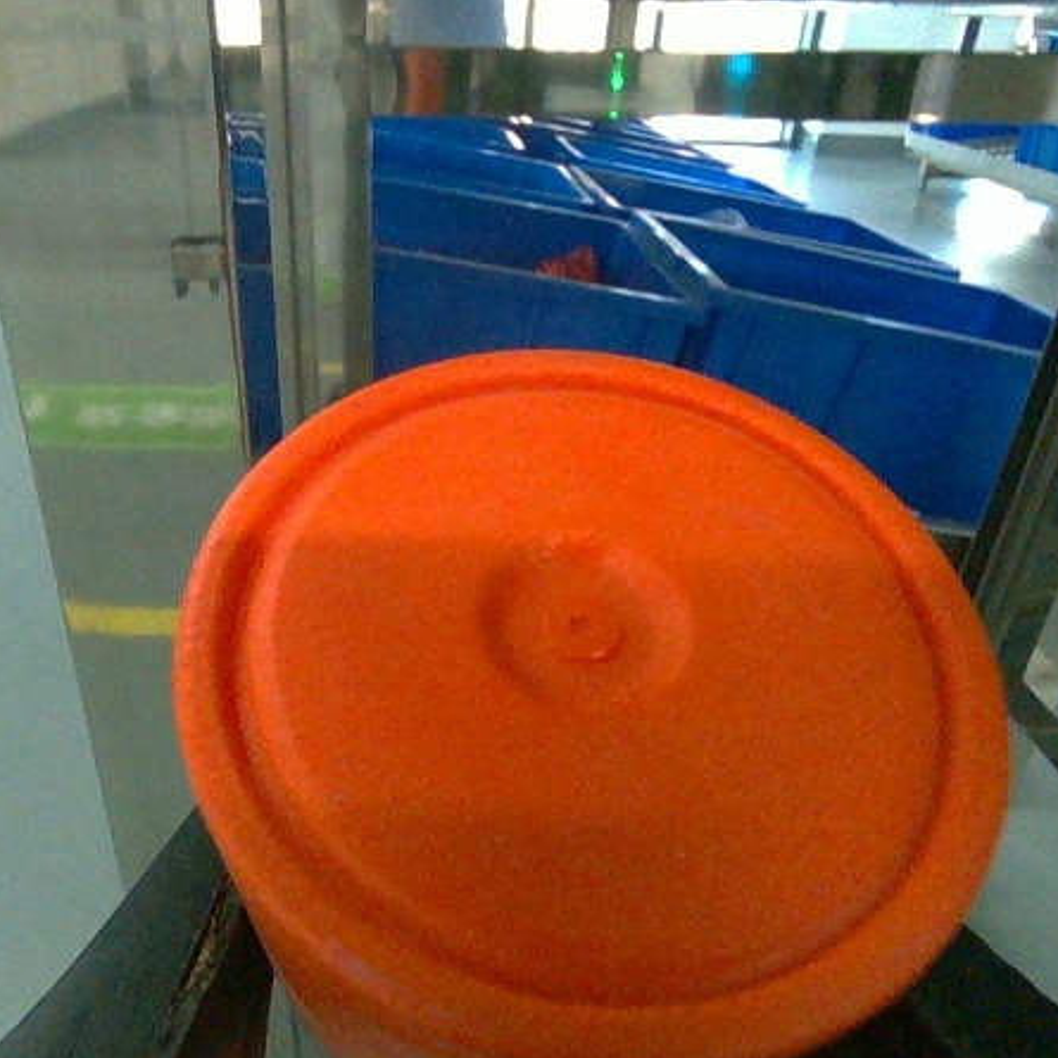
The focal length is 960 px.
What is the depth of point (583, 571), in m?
0.063
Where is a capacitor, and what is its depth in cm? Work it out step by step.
Pixel: (590, 719)
Endpoints: (236, 885), (943, 555)
Apparent size = √((943 − 236)² + (885 − 555)²) = 780 px
Physical size ≈ 5.2 cm
Distance = focal length × physical size / apparent size = 960 × 5.2 / 780 = 6.4 cm
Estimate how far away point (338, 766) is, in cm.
6.1
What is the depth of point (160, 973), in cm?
6.6
